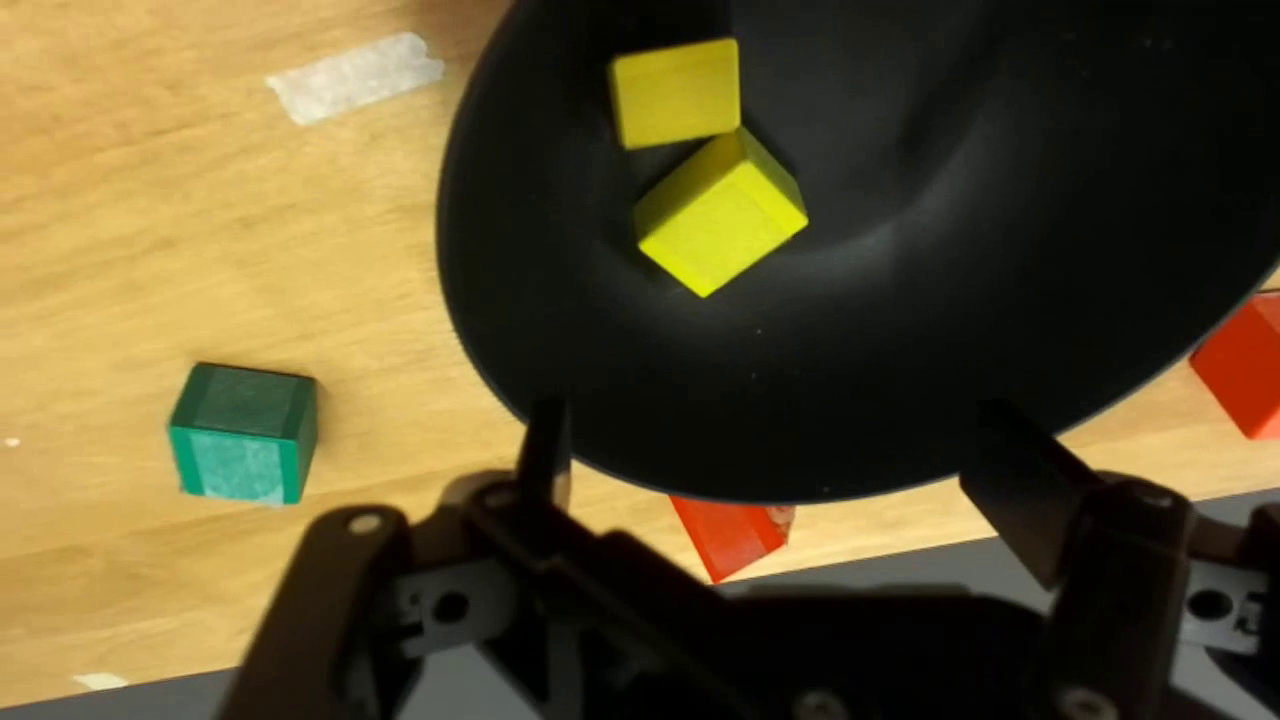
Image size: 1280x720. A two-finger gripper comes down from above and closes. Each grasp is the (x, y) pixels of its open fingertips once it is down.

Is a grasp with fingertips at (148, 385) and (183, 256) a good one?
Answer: No

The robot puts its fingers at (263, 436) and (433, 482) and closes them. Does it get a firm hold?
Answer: No

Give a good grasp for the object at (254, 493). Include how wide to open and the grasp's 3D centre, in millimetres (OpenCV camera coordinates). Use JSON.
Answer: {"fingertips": [[160, 407], [347, 429]], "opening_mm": 60, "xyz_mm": [-136, 19, 257]}

